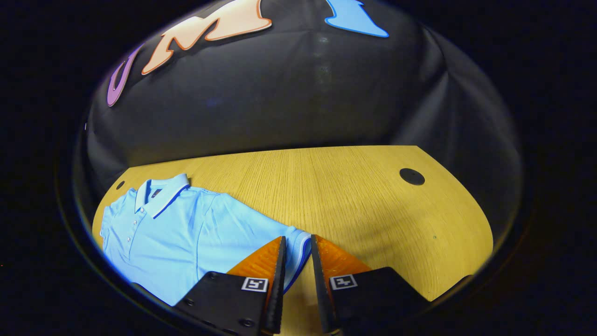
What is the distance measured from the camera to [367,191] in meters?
0.206

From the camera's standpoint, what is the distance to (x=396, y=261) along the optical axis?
0.103m

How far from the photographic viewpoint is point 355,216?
168 millimetres

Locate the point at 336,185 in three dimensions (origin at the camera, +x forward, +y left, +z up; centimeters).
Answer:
(22.3, -5.7, -2.4)

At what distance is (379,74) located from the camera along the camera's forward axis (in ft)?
0.748

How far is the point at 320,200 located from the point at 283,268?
124mm

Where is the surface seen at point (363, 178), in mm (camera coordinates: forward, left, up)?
(235, -107, -11)

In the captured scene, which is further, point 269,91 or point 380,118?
point 380,118

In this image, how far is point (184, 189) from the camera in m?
0.224

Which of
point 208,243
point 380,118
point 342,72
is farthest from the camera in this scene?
point 380,118

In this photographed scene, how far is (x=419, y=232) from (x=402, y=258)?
49 mm

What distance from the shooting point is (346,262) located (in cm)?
8.3

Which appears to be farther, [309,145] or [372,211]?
[309,145]

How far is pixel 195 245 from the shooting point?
12.6 centimetres

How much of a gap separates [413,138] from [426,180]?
0.217m

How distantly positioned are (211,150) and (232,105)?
5.87 inches

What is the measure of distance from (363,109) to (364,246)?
0.310 m

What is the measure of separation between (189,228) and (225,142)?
0.250m

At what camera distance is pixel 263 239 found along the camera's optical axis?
0.483 ft

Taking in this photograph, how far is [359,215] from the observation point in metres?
0.168

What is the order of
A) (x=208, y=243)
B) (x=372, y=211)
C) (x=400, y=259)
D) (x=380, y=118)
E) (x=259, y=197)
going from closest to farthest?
(x=400, y=259) → (x=208, y=243) → (x=372, y=211) → (x=259, y=197) → (x=380, y=118)

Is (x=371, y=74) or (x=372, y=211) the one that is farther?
(x=371, y=74)

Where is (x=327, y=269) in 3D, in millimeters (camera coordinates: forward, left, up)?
(77, -18, -72)
